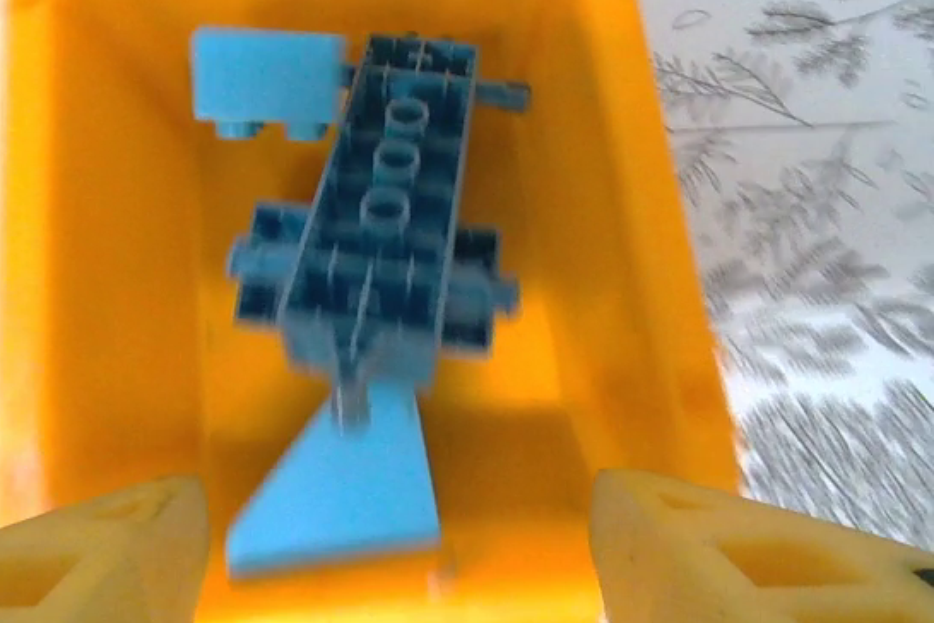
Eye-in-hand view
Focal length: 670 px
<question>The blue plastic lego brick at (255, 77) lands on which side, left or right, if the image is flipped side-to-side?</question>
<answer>right</answer>
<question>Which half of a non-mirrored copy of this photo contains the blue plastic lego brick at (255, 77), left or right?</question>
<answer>left</answer>
